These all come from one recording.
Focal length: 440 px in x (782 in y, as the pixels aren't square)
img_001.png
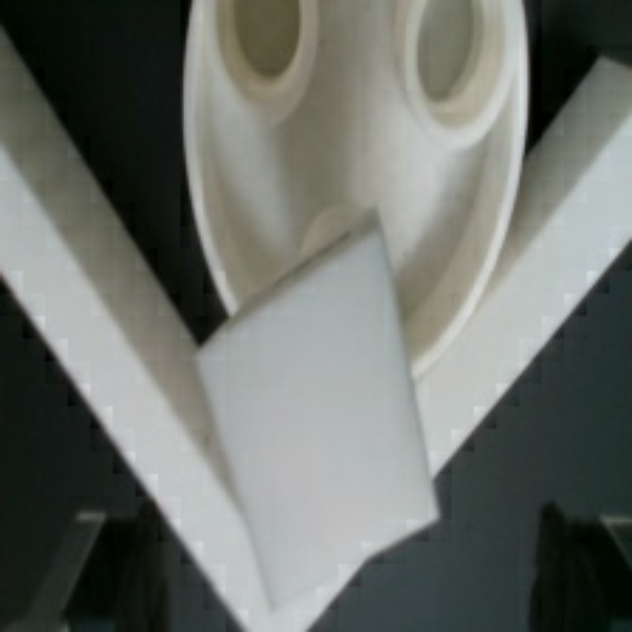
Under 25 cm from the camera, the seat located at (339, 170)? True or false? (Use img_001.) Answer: True
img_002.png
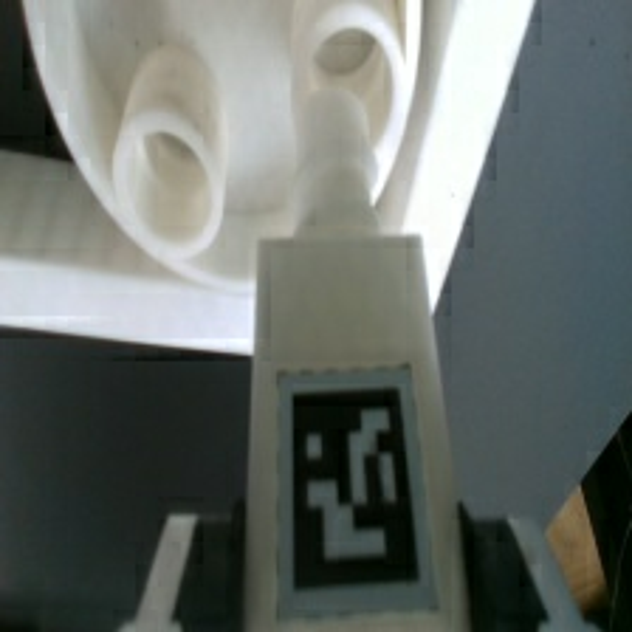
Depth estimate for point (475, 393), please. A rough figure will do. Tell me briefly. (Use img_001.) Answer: About 15 cm from the camera.
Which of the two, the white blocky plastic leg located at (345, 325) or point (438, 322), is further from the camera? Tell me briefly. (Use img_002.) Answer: It would be point (438, 322).
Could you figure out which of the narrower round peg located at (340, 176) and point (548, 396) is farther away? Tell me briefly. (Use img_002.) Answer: Point (548, 396) is farther.
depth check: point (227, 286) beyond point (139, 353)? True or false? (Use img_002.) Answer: False
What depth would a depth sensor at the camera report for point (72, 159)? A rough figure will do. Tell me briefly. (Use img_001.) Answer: Its depth is about 16 cm.
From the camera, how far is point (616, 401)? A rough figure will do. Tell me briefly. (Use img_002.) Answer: That's 25 cm.
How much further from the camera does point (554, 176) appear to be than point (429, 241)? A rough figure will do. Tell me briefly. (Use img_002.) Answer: Something like 3 cm.
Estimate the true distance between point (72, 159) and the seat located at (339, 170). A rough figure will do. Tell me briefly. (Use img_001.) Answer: Looks like 10 cm.
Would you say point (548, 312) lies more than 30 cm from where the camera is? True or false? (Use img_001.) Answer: False
